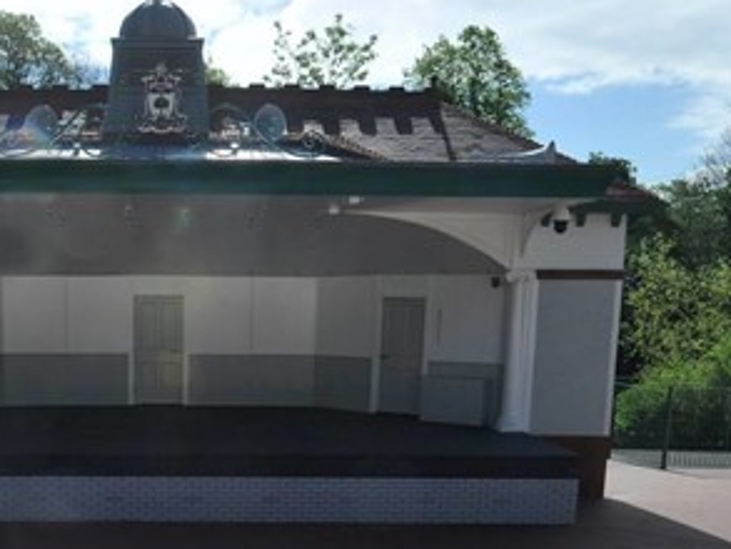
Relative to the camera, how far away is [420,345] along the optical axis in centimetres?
1422

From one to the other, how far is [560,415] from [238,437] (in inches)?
179

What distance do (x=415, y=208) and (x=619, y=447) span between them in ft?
34.2

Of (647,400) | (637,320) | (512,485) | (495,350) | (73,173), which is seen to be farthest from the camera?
(637,320)

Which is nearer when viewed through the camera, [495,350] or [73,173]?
[73,173]

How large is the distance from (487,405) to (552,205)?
10.7 ft

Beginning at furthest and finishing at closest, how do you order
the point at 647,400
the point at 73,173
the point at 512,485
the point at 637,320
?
1. the point at 637,320
2. the point at 647,400
3. the point at 512,485
4. the point at 73,173

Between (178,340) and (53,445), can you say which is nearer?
(53,445)

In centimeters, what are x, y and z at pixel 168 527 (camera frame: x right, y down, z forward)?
(-239, 306, 982)

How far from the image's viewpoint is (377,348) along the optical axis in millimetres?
14477

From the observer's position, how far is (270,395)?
14674 mm

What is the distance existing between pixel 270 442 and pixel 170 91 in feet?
18.5

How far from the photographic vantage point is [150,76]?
13.2 meters

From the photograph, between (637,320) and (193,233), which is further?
(637,320)

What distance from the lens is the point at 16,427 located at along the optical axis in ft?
38.4

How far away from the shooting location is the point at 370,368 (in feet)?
47.8

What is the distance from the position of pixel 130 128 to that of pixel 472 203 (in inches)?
211

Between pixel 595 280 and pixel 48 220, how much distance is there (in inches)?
299

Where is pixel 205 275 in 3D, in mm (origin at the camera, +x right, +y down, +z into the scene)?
(-2756, 10, 14087)

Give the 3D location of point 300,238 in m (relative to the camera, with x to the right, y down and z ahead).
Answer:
(-1.04, -0.54, 12.60)

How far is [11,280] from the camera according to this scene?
1343cm

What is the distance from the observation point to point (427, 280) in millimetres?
14033

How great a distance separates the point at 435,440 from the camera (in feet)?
40.0
